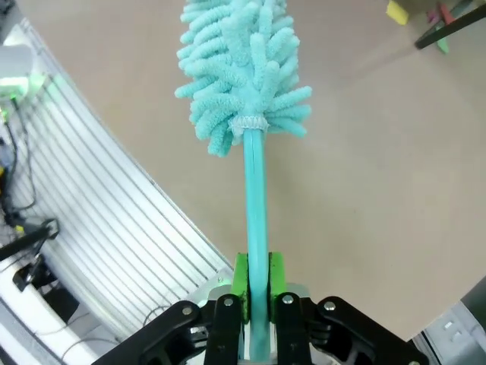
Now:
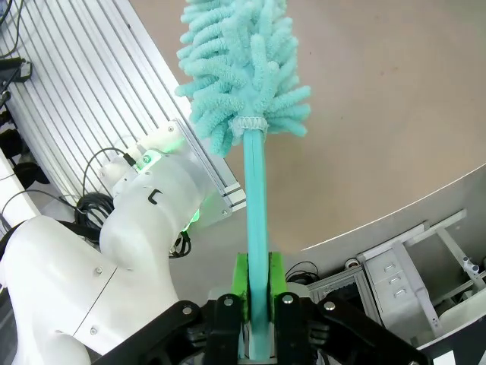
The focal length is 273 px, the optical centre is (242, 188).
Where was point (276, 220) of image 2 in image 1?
hidden
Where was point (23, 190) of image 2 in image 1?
[79, 340]
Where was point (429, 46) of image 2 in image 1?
[461, 157]
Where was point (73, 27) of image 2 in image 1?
[92, 183]
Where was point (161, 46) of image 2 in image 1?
[203, 229]
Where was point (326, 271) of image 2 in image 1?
hidden
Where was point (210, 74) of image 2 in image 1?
moved
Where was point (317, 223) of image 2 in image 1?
hidden
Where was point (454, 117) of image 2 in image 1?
out of view
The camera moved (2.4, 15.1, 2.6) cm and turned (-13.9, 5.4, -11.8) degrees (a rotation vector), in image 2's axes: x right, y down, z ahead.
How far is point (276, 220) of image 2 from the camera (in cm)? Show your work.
Same point in image 1: hidden, so can't triangulate
Depth by eye: about 44.7 cm
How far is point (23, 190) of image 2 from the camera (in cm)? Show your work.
Same point in image 1: (79, 340)
Lens distortion: too large to triangulate
Depth by eye: about 52.6 cm
